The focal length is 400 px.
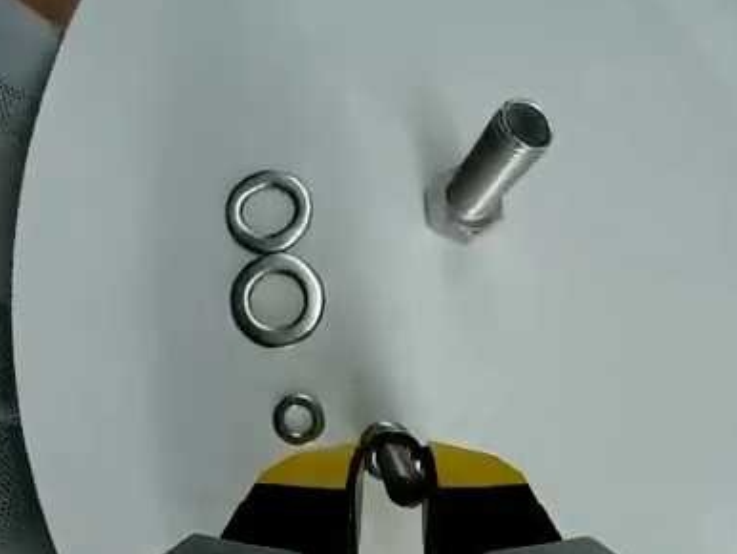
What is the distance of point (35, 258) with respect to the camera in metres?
0.143

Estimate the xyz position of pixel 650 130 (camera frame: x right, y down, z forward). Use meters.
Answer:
(0.176, -0.091, 0.196)

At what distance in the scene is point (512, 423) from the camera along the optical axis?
14.8 cm

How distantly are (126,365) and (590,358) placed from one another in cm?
19.6

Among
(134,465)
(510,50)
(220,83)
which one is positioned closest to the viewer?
(134,465)

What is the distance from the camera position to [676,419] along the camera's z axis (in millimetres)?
155

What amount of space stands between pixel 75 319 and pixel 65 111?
117mm

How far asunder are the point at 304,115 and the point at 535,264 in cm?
12.2

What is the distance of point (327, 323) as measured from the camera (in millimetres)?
151

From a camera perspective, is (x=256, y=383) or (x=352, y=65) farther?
(x=352, y=65)

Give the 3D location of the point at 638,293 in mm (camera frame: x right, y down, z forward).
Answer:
(133, 9, 168)

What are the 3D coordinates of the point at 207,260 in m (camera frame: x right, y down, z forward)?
(-0.064, -0.006, 0.152)

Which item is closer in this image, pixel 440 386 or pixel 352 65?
pixel 440 386

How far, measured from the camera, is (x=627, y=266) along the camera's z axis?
0.559ft

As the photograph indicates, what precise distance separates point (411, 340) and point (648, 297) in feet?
0.412

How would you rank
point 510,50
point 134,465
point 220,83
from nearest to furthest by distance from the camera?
1. point 134,465
2. point 220,83
3. point 510,50

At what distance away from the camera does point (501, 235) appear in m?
0.166

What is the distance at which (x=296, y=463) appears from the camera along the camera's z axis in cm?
9.4

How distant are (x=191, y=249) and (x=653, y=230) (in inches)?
8.93

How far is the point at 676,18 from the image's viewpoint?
246 mm

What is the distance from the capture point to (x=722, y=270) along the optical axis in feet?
0.588

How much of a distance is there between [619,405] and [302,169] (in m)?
0.178
